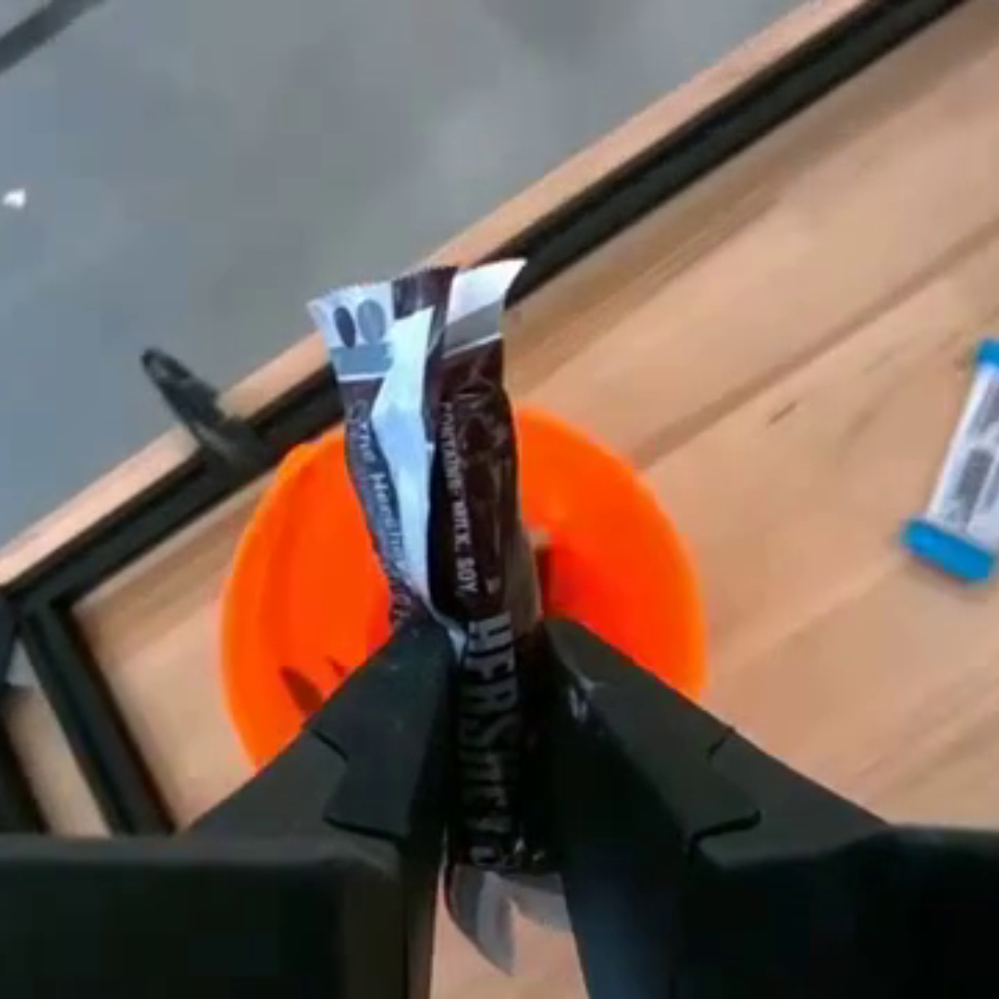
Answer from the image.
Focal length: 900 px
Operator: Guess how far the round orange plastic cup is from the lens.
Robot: 32.8 cm.
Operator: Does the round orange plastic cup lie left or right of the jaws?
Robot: Left.
